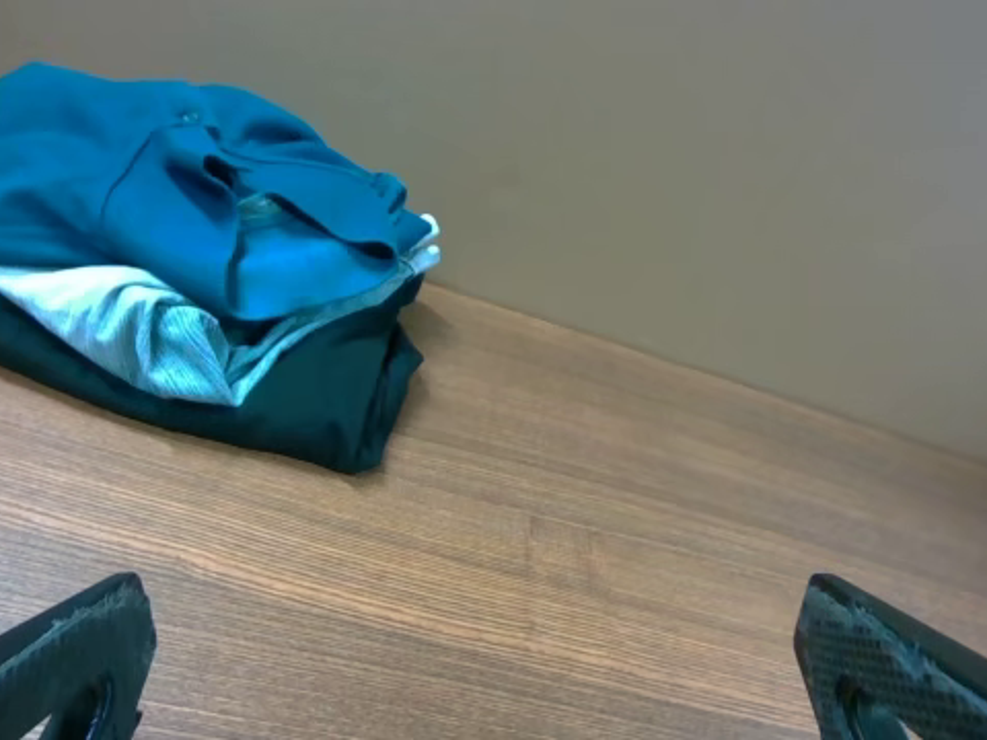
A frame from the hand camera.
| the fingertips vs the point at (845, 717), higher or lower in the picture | higher |
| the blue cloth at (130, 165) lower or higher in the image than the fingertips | higher |
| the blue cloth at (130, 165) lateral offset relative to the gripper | 19.9 cm to the left |
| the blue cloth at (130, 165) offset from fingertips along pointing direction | 31.8 cm |
